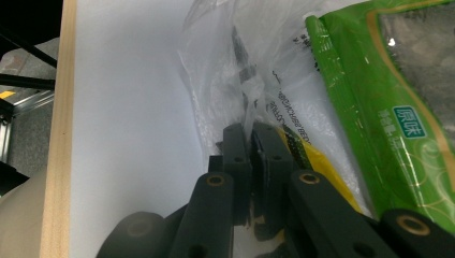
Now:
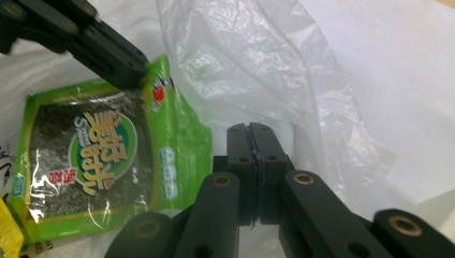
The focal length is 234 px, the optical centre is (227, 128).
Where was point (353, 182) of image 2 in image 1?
out of view
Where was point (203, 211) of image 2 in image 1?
on the gripper
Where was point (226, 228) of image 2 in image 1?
on the gripper
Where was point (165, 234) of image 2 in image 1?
on the gripper
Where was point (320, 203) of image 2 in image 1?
on the gripper
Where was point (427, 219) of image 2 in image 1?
out of view
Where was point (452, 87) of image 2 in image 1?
out of view
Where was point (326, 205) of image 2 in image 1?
on the gripper
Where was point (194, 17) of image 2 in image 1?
out of view
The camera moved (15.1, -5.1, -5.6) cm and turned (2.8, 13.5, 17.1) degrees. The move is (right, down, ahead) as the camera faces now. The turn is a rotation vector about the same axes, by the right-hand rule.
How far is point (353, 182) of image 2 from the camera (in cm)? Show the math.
Match in image 1: out of view, so can't triangulate
Depth by eye ≈ 14.8 cm
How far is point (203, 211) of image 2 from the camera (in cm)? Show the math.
Match in image 1: it moves with the camera, so can't triangulate
Depth by eye ≈ 5.8 cm
